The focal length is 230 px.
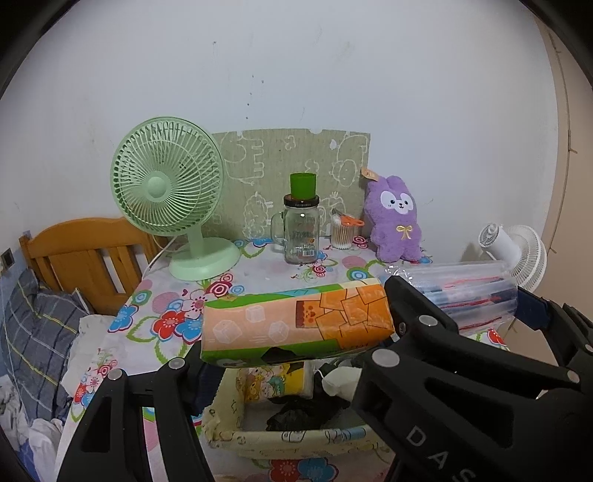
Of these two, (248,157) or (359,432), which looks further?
(248,157)

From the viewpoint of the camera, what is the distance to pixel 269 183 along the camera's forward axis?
1.754ft

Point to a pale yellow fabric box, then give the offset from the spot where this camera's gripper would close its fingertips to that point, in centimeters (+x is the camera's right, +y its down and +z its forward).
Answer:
(297, 439), offset (-0.1, 8.3, -1.6)

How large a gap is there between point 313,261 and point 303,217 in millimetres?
105

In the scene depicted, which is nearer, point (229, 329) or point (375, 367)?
point (375, 367)

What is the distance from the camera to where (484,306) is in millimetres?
102

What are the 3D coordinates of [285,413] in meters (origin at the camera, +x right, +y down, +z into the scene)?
(-0.013, 0.146, 0.180)

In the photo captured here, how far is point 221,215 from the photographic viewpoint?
0.563 metres

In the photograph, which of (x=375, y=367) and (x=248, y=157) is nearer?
(x=375, y=367)

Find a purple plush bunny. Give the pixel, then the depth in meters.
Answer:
[395,223], 0.475 meters

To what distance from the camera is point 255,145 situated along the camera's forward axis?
485 millimetres

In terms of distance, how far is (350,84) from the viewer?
417mm

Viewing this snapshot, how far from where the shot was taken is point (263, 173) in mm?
521

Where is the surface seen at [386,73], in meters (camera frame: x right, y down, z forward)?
(0.217, -0.463, 0.399)

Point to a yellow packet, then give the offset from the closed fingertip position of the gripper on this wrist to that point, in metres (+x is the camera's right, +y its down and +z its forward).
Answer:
(274, 384), offset (-0.024, 0.088, 0.069)

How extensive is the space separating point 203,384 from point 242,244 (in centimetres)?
51.8

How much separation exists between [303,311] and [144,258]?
69.6 cm

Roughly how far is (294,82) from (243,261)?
17.16 inches

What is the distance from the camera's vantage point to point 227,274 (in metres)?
0.453

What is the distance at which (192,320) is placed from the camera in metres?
0.337

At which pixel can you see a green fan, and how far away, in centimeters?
[167,193], 30.2 centimeters
